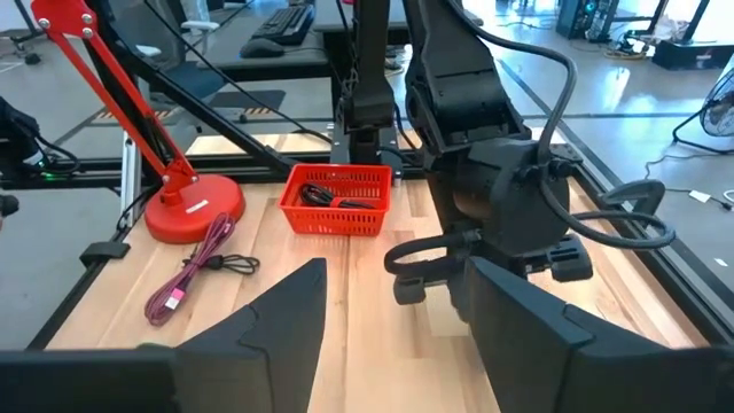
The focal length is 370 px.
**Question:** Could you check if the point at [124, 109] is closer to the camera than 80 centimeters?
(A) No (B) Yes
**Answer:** B

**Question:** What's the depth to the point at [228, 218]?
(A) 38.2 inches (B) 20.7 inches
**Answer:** B

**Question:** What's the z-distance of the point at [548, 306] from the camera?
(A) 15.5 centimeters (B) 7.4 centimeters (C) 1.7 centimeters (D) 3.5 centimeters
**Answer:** B

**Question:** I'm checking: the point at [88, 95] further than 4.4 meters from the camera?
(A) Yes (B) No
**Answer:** B

